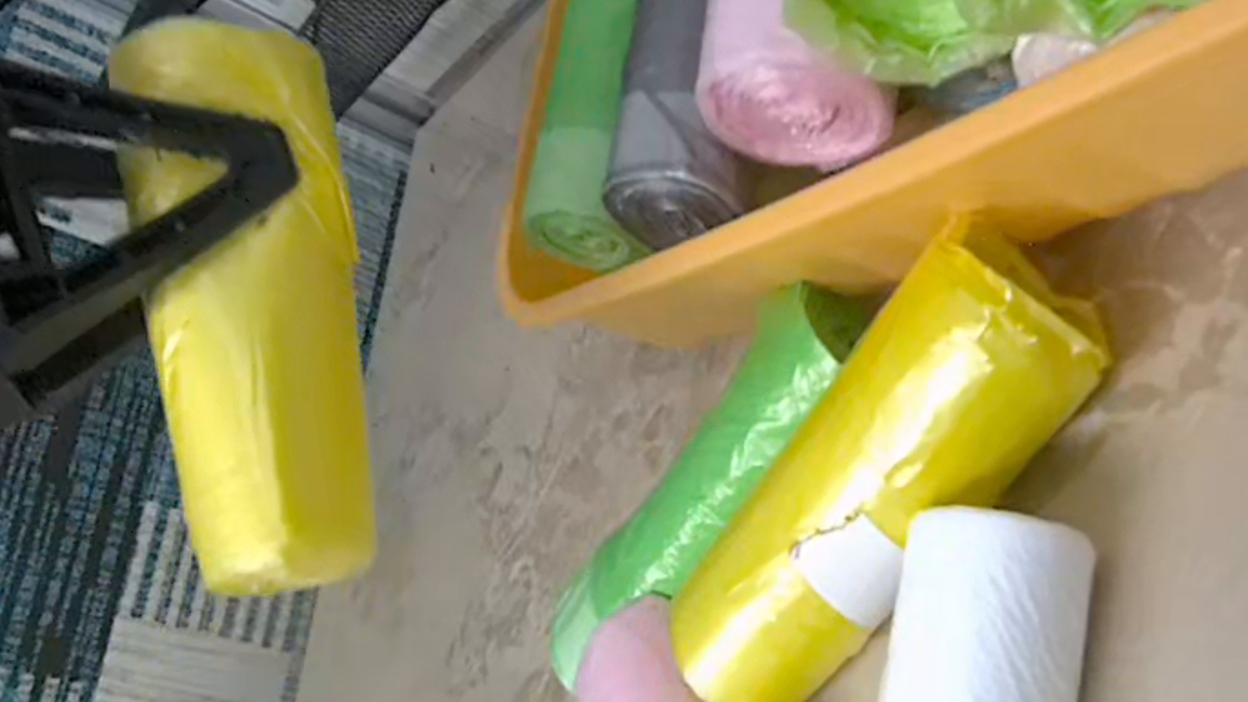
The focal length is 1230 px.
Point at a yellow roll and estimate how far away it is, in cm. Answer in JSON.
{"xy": [259, 322], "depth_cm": 30.3}
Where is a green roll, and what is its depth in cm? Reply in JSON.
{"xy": [805, 331], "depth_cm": 34.5}
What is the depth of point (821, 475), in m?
0.312
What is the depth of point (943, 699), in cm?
26.7
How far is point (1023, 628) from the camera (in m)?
0.264
